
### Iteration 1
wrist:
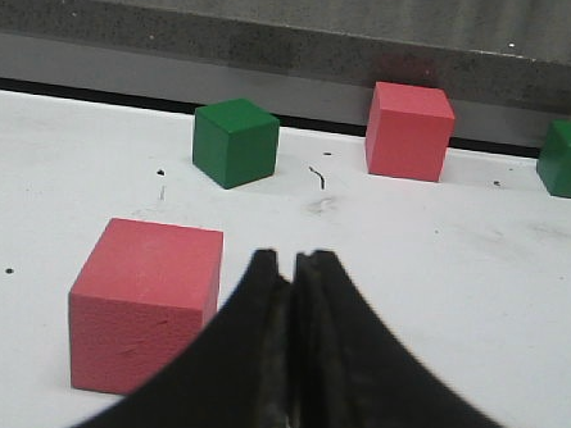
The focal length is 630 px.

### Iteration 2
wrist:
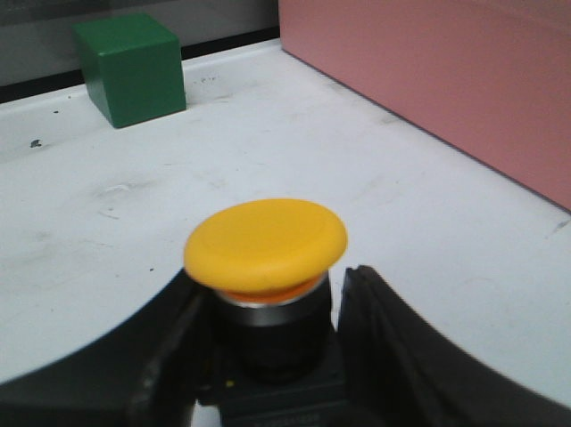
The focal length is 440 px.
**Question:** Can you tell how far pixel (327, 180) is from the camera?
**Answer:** Depth: 246 mm.

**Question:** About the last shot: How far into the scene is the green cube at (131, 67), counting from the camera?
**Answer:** That's 254 mm.

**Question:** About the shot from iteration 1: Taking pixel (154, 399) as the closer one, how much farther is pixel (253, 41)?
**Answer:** 468 mm.

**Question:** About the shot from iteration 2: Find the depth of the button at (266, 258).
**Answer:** That's 95 mm.

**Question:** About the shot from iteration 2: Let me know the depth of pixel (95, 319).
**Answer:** It's about 171 mm away.

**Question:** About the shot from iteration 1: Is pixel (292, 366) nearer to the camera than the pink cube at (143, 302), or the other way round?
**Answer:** Pixel (292, 366) is closest.

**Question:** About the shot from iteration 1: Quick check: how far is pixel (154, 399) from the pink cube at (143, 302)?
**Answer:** They're about 211 mm apart.

